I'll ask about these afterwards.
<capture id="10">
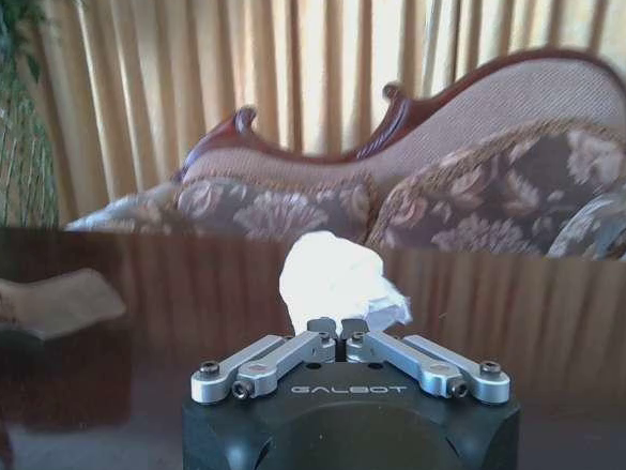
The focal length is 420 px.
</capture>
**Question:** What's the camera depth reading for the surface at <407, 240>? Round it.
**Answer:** About 1.3 m.

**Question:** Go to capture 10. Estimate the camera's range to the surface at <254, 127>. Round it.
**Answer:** Roughly 1.7 m.

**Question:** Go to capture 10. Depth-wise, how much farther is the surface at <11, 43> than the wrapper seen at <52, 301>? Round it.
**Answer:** It's 1.3 m deeper.

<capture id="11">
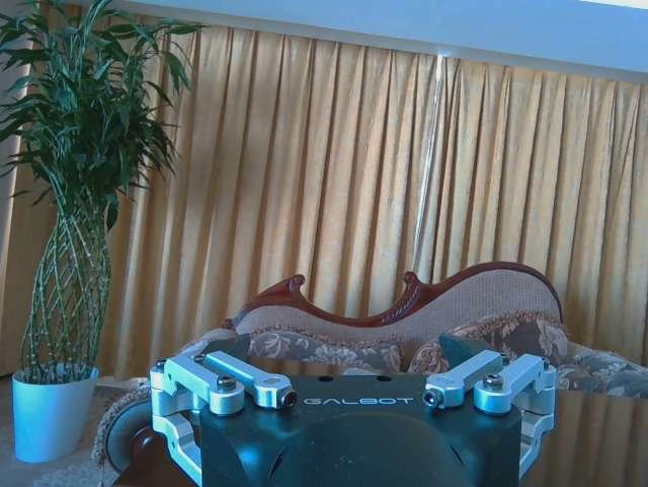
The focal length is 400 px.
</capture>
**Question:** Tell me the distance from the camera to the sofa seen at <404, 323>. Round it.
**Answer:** It's about 2.0 m away.

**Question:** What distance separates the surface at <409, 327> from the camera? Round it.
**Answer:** I'd say 2.0 m.

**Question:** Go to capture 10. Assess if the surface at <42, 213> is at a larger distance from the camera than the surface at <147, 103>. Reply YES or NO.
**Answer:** NO

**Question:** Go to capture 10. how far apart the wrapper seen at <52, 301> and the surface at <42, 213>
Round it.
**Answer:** Roughly 1.9 m in a straight line.

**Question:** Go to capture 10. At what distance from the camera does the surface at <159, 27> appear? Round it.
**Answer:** Roughly 2.1 m from the viewpoint.

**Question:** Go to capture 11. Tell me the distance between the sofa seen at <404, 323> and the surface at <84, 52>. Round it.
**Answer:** Straight line: 1.9 m.

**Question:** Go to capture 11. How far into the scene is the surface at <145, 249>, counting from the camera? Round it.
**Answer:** Estimated at 2.5 m.

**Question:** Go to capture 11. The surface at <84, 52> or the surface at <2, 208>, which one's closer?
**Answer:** That's the surface at <84, 52>.

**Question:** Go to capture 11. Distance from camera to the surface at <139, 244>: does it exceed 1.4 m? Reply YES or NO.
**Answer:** YES

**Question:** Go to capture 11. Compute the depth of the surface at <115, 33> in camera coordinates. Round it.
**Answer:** It's 2.0 m away.

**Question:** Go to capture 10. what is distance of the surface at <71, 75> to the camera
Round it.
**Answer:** It's about 2.3 m away.

